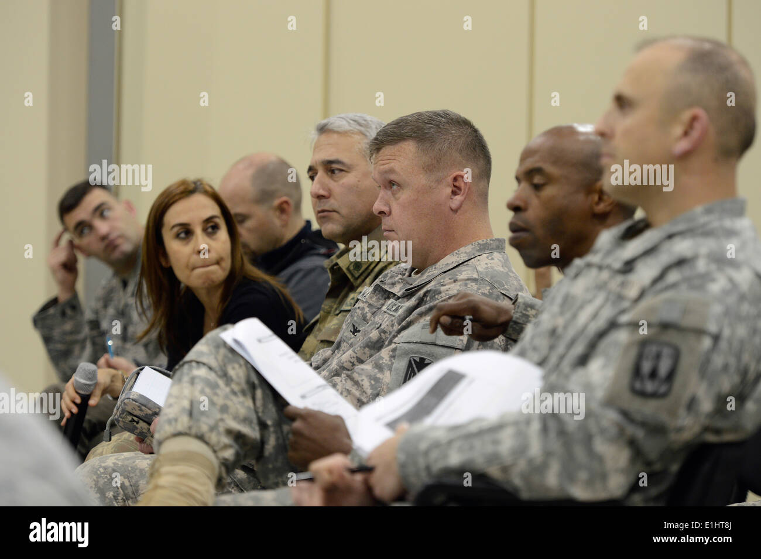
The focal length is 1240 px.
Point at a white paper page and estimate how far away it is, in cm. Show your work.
Pixel: (457, 391)
Endpoints: (360, 417), (541, 370)
Size in the image = sqrt((541 - 360)^2 + (417 - 370)^2) = 187 px
True size ≈ 22.0 cm
Depth = focal length * true size / size in the image = 1240 * 22.0 / 187 = 145.9 cm
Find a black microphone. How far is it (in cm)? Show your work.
Pixel: (84, 393)
Endpoints: (74, 447), (89, 363)
Size in the image = sqrt((89 - 74)^2 + (447 - 363)^2) = 85 px
True size ≈ 15.3 cm
Depth = focal length * true size / size in the image = 1240 * 15.3 / 85 = 223.2 cm
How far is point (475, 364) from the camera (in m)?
1.461
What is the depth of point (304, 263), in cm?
289.1
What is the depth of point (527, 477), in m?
1.335
